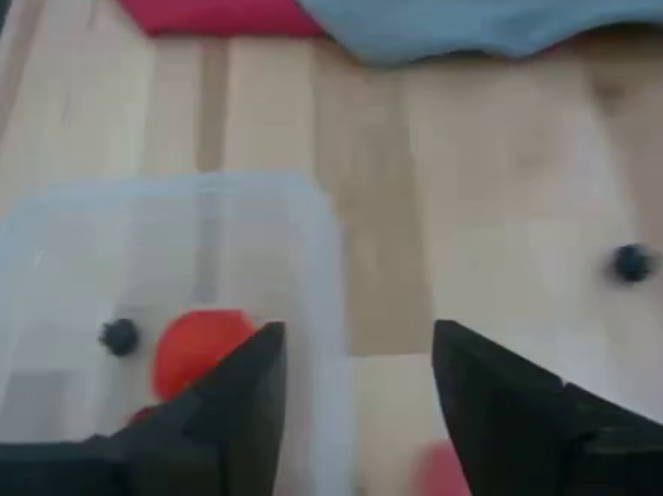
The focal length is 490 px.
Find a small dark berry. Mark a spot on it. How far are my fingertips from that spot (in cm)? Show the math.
Where the fingertips would meet: pixel (362, 339), depth ≈ 10.9 cm
Small dark berry: pixel (633, 262), depth ≈ 18.8 cm
Forward = object depth - fingertip depth = 18.8 - 10.9 = 7.9 cm
Right of the fingertips ≈ 11.3 cm
Down from the fingertips ≈ -1.6 cm
Straight-line distance = sqrt(forward^2 + right^2 + down^2) = sqrt(7.9^2 + 11.3^2 + (-1.6)^2) = 13.9 cm
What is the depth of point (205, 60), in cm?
26.4
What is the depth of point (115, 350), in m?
0.19
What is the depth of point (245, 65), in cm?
25.9
